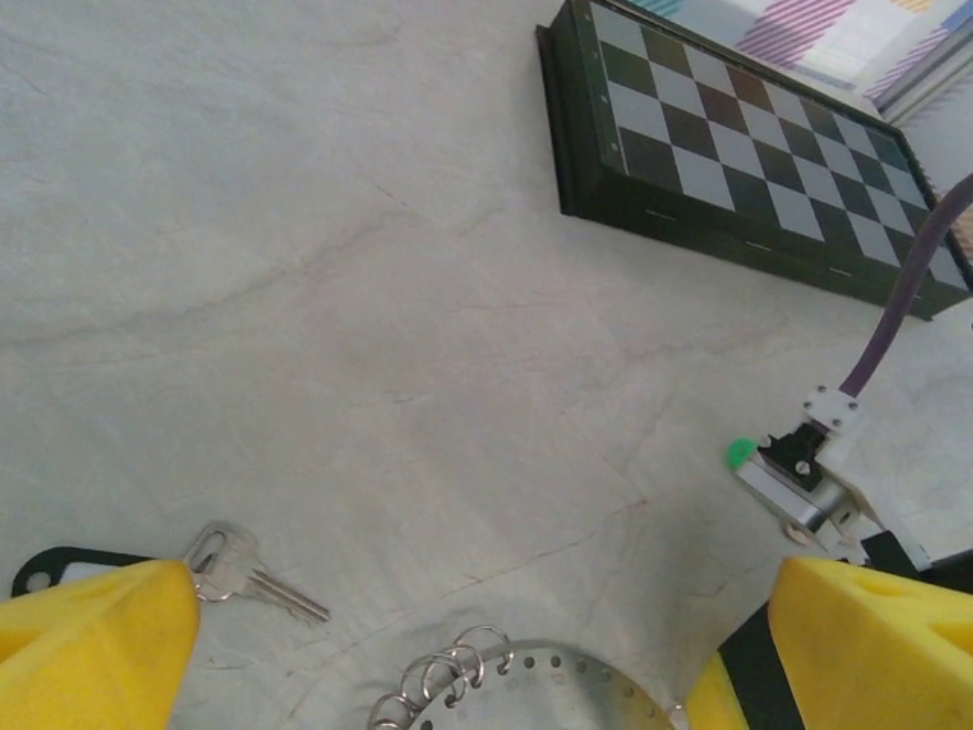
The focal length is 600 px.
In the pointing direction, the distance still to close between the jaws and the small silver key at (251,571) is 8.5 cm.
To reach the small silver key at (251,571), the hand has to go left.
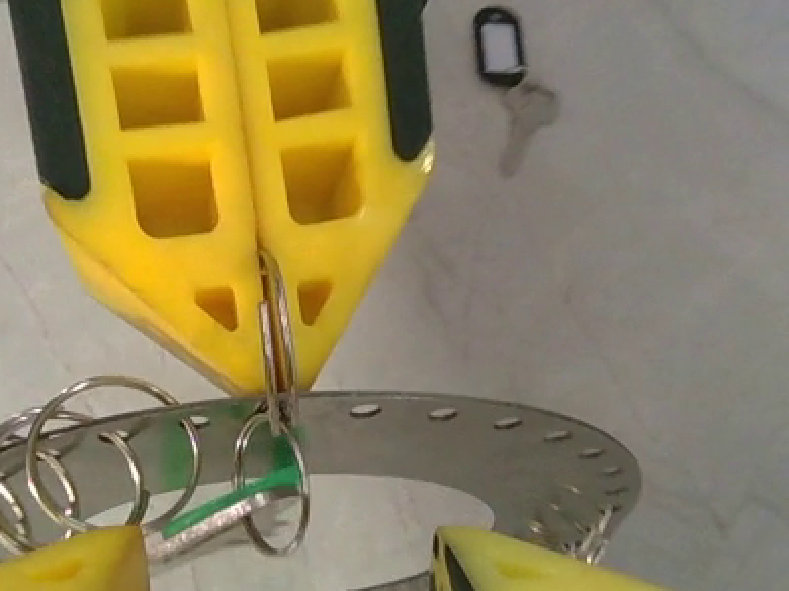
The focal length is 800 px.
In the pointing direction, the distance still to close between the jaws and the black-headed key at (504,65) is 29.6 cm.
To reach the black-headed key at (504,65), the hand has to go right.
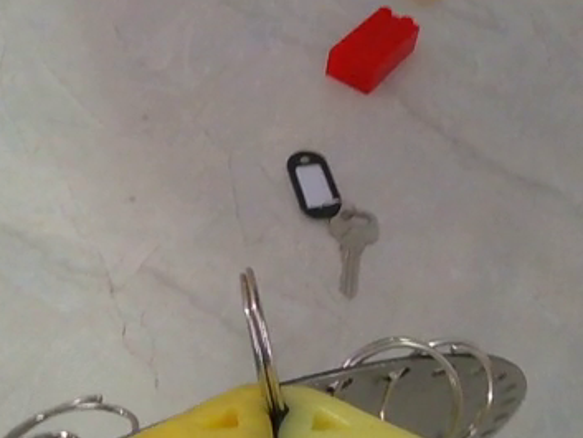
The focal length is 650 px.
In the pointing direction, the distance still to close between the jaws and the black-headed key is 22.6 cm.
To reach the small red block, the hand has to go right.
